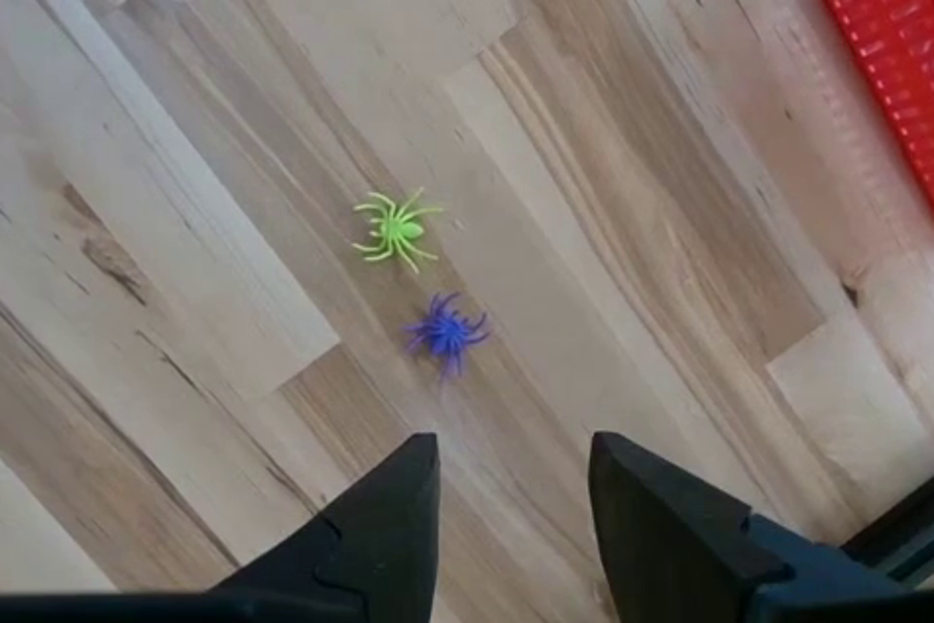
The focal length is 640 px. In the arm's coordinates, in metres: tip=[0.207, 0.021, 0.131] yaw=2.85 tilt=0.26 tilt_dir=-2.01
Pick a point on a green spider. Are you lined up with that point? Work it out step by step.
Green spider: pixel (398, 230)
Spot straight below the gripper: (476, 358)
Error right in the image ≈ -0.030 m
Error up in the image ≈ 0.049 m
Image right, in the arm's axes = (cos(yaw), sin(yaw)) = (cos(2.85), sin(2.85)) = (-0.958, 0.287)
Image up, in the arm's axes = (-sin(yaw), cos(yaw)) = (-0.287, -0.958)
Move = error right × image right + error up × image up = -0.030 × (-0.958, 0.287) + 0.049 × (-0.287, -0.958) = (0.015, -0.056) m
Target = tip + move = (0.207, 0.021) + (0.015, -0.056) = (0.222, -0.035) m
Length of the move = √(0.015² + (-0.056)²) = 0.058 m
Lined up (within 0.02 m)? 0.058 ≥ 0.02, so no
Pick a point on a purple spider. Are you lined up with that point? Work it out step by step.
Purple spider: pixel (445, 329)
Spot straight below the gripper: (476, 358)
Error right in the image ≈ -0.012 m
Error up in the image ≈ 0.011 m
Image right, in the arm's axes = (cos(yaw), sin(yaw)) = (cos(2.85), sin(2.85)) = (-0.958, 0.287)
Image up, in the arm's axes = (-sin(yaw), cos(yaw)) = (-0.287, -0.958)
Move = error right × image right + error up × image up = -0.012 × (-0.958, 0.287) + 0.011 × (-0.287, -0.958) = (0.008, -0.014) m
Target = tip + move = (0.207, 0.021) + (0.008, -0.014) = (0.215, 0.007) m
Length of the move = √(0.008² + (-0.014)²) = 0.016 m
Lined up (within 0.02 m)? 0.016 < 0.02, so yes
